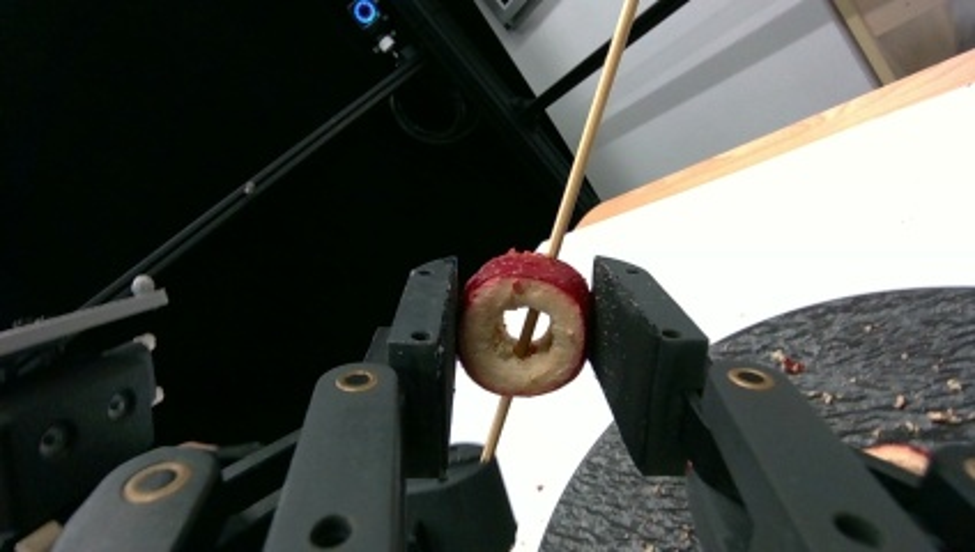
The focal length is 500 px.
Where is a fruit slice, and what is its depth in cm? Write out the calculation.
Pixel: (523, 281)
Endpoints: (517, 393), (531, 254)
Span in pixels = sqrt((531 - 517)**2 + (393 - 254)**2) = 140 px
Physical span ~ 2.9 cm
Depth = focal length * physical span / span in pixels = 500 * 2.9 / 140 = 10.4 cm
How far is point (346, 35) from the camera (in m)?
1.428
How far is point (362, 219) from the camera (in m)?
1.383
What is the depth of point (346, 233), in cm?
135.2
